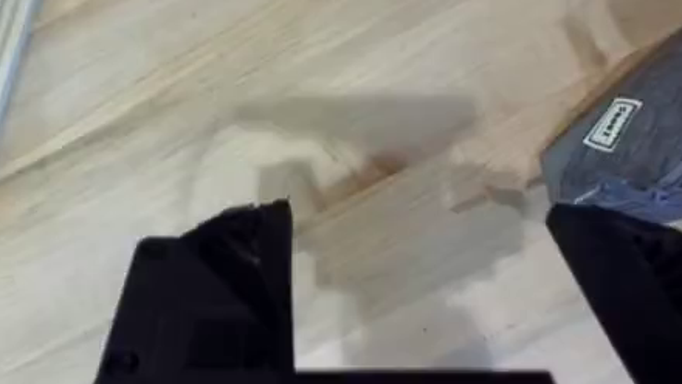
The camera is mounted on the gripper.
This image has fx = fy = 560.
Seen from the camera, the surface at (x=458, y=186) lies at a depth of 43 cm.
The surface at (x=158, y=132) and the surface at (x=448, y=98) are 22 cm apart.
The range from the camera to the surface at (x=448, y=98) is 42 cm.
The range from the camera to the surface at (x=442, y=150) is 42 cm.
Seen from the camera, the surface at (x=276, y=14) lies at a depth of 42 cm.
